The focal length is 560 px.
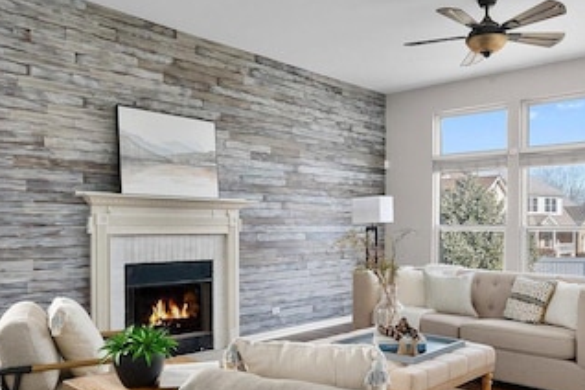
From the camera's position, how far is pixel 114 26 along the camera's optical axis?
486 centimetres

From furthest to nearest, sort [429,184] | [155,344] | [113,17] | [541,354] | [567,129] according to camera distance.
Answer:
[429,184] → [567,129] → [113,17] → [541,354] → [155,344]

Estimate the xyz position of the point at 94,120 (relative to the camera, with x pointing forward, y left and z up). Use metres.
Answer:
(4.69, 1.60, 0.61)

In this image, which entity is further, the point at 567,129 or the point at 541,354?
the point at 567,129

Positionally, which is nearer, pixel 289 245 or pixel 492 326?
pixel 492 326

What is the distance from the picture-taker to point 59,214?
175 inches

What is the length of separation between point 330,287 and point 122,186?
9.90ft

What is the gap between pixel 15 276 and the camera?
4.20 m

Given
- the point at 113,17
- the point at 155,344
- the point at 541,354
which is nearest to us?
the point at 155,344

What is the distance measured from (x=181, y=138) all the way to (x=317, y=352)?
3.70 metres

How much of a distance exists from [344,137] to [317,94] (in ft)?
2.28

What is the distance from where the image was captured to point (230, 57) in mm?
5754

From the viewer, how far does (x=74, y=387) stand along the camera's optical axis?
241 cm

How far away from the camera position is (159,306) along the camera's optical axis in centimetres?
509

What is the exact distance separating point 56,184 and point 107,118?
71 centimetres

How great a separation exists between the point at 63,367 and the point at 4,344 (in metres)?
0.26

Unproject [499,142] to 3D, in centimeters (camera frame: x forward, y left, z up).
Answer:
(655, -249, 63)

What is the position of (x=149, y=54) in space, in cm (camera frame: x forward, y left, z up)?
(510, 126, 125)

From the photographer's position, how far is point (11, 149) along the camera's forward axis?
421cm

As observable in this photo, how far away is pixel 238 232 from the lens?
557cm

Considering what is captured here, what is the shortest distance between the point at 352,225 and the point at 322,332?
1.48m

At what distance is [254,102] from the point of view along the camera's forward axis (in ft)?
19.6

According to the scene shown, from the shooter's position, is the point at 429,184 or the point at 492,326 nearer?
the point at 492,326
